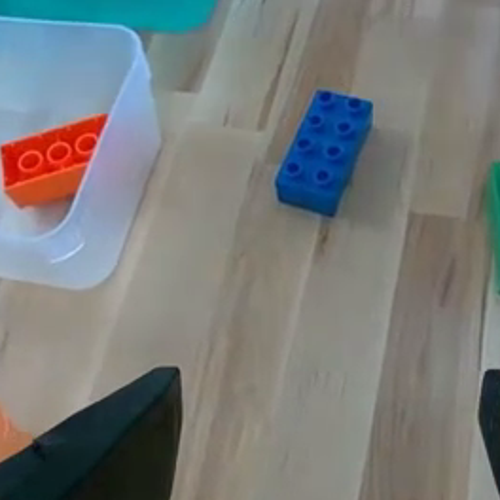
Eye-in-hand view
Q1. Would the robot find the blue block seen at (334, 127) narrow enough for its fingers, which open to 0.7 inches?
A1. no

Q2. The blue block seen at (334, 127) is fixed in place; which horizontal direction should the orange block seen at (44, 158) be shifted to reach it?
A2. right

